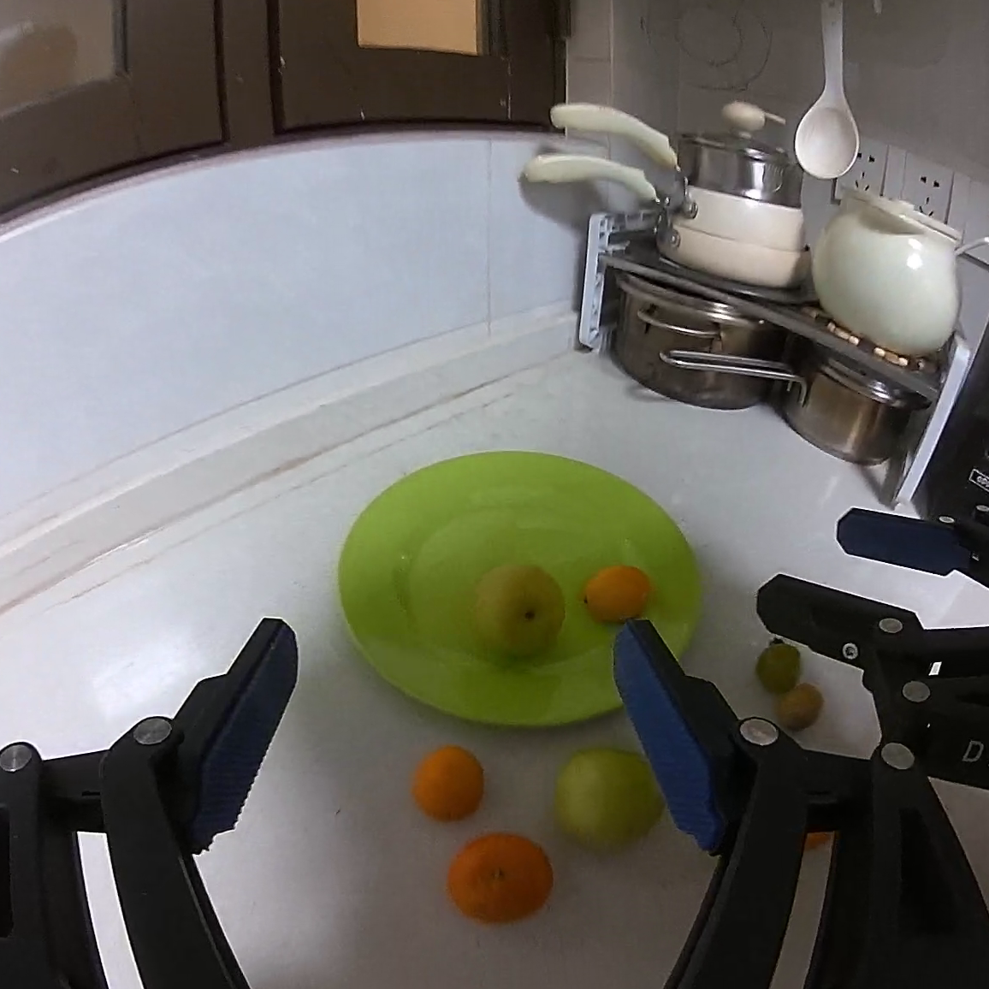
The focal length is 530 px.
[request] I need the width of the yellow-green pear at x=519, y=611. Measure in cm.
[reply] It measures about 4.8 cm.
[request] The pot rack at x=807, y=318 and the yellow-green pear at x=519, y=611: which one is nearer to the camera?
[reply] The yellow-green pear, by the look of it.
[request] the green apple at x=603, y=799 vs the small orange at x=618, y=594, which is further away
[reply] The small orange lies farther out.
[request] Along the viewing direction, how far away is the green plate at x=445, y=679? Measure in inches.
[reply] 10.0 in from the camera.
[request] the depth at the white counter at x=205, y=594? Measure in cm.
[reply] 31.7 cm, roughly.
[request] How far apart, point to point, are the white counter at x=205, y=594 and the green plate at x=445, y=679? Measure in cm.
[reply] About 17.5 cm apart.
